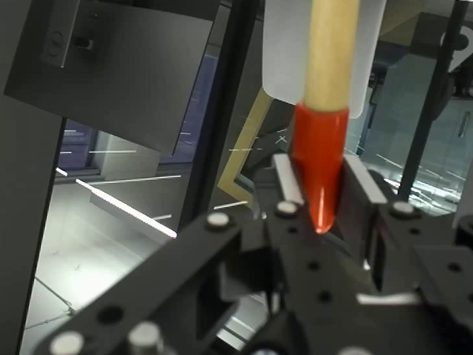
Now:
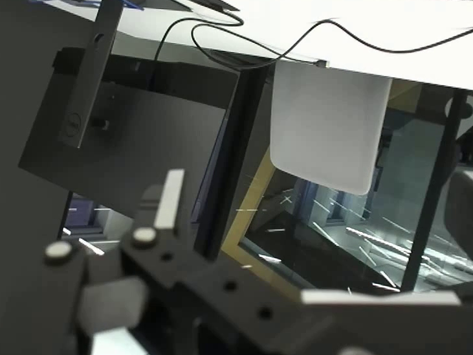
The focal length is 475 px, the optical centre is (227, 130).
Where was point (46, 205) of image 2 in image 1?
[37, 140]
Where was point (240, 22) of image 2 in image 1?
out of view
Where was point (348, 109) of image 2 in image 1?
hidden
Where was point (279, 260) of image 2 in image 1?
hidden
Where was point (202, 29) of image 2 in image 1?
out of view
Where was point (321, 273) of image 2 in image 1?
hidden
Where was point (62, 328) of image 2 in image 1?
on the gripper
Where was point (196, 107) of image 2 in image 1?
[182, 20]
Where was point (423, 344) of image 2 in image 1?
on the gripper
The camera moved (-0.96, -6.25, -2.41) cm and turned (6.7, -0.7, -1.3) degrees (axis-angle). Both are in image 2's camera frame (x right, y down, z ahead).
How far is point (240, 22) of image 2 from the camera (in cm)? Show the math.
Same point in image 1: out of view, so can't triangulate
Depth ≈ 108.6 cm
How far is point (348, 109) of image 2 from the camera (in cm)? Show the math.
Same point in image 1: hidden, so can't triangulate
Depth ≈ 172.4 cm
